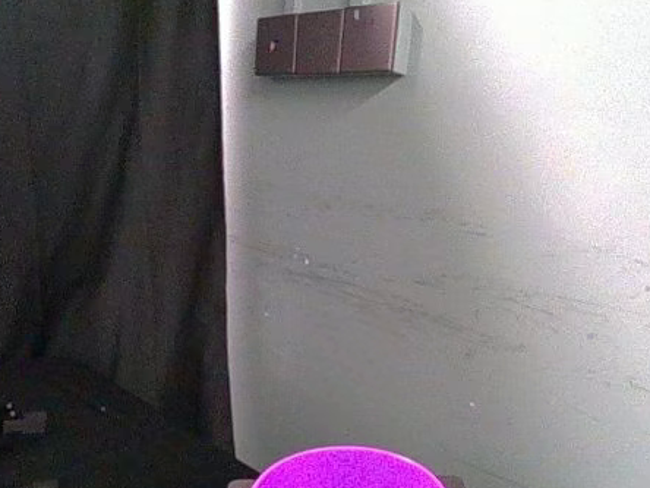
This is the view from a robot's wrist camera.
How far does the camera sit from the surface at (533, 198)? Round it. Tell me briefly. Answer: 28 inches from the camera.
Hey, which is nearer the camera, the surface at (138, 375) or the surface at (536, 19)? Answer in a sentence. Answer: The nearer one is the surface at (536, 19).
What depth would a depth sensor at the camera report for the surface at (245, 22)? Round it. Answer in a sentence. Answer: I'd estimate 39 inches.
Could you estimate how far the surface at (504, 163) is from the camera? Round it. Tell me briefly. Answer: Close to 29 inches.
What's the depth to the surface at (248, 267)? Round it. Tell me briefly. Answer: 41 inches from the camera.
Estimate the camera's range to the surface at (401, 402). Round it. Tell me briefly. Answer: Estimated at 34 inches.
